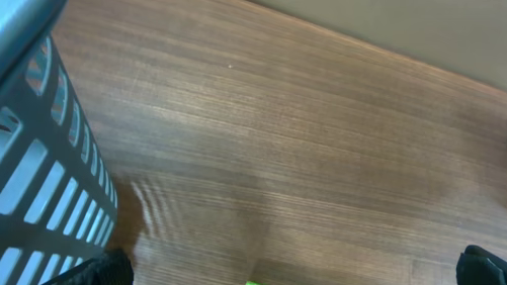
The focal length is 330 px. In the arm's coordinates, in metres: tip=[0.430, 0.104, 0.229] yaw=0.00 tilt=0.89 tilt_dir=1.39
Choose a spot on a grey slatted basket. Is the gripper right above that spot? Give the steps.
Grey slatted basket: pixel (65, 214)
Where the gripper would land: (238, 283)
Gap right in the picture ≈ -0.102 m
Gap up in the picture ≈ 0.028 m
Picture right, in the arm's axes = (cos(yaw), sin(yaw)) = (cos(0.00), sin(0.00)) = (1.000, 0.000)
Picture up, in the arm's axes = (-sin(yaw), cos(yaw)) = (0.000, 1.000)
Move = gap right · picture right + gap up · picture up = -0.102 · (1.000, 0.000) + 0.028 · (0.000, 1.000) = (-0.102, 0.028) m
New position = tip + move = (0.430, 0.104) + (-0.102, 0.028) = (0.328, 0.132) m
Length of the move = √((-0.102)² + 0.028²) = 0.106 m
Lined up (within 0.02 m)? 0.106 ≥ 0.02, so no
